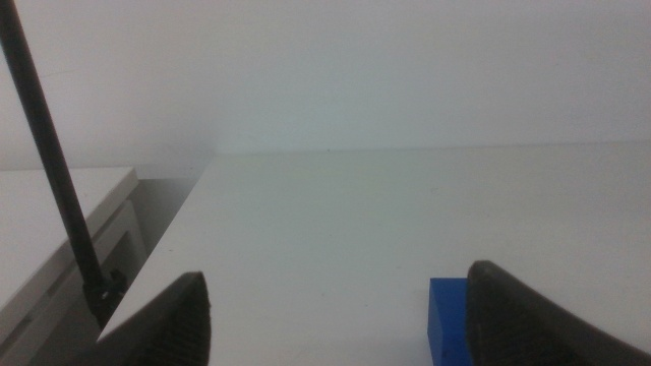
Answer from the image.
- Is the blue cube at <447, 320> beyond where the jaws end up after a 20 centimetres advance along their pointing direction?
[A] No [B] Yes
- A
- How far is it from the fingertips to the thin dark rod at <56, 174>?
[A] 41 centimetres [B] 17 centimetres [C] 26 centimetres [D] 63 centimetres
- A
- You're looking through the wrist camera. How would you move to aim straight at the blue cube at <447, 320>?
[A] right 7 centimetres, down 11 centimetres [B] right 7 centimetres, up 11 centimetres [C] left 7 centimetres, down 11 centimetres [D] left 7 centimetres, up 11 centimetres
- A
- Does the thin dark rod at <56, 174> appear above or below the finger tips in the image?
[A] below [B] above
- B
